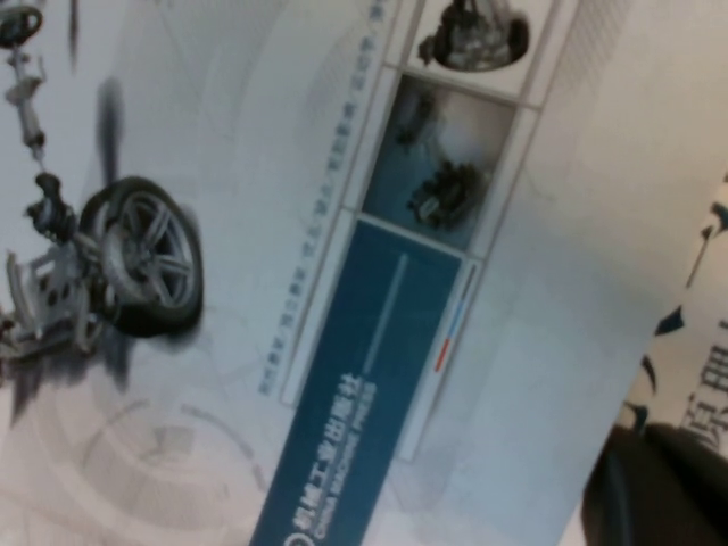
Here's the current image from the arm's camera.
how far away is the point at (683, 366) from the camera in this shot 12.5 centimeters.
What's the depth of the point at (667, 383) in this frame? 12.7 centimeters.
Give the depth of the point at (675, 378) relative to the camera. 12.6 centimeters.
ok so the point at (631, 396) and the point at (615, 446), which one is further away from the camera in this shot The point at (631, 396).
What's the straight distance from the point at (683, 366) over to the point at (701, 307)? 1.1 centimeters.
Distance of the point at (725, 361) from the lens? 12.3 centimeters.
